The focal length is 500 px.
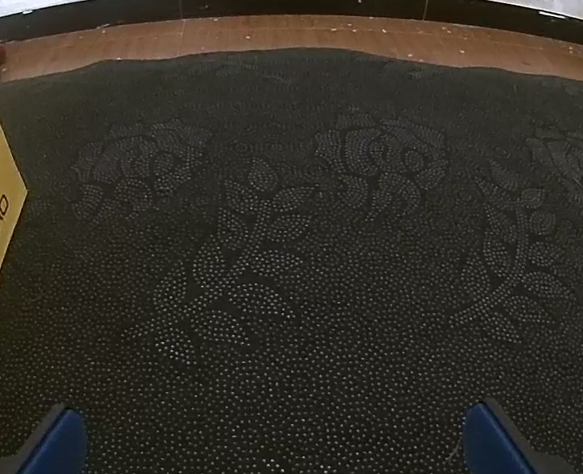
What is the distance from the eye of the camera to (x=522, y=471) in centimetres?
7.8

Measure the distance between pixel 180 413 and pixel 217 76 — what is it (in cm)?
27.2

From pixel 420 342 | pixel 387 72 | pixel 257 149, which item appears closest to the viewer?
pixel 420 342

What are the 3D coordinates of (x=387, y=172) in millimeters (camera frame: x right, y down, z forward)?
(62, -42, 312)

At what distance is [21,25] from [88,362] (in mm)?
1586

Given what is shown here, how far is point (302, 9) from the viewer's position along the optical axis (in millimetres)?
1454

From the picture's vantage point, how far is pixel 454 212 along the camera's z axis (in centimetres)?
29.2

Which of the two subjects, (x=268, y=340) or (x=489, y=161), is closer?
(x=268, y=340)

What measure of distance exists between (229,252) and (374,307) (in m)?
0.082

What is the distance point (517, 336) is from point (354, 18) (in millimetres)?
1443

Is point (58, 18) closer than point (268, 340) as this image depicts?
No

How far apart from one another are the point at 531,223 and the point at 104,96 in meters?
0.324

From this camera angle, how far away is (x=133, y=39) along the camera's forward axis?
1.356m

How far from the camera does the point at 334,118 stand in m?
0.347

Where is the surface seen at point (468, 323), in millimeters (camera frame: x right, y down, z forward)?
(91, 43, 240)

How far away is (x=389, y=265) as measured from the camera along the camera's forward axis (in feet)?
0.860

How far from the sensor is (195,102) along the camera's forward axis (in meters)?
0.353

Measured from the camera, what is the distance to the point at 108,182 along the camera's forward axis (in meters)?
0.297

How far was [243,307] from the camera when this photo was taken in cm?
24.1

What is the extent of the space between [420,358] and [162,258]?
0.143m

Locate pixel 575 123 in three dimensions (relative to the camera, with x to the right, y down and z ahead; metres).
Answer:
(0.248, -0.102, 0.373)

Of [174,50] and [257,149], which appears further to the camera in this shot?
[174,50]

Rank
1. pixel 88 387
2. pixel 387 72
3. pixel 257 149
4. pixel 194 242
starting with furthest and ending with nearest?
1. pixel 387 72
2. pixel 257 149
3. pixel 194 242
4. pixel 88 387
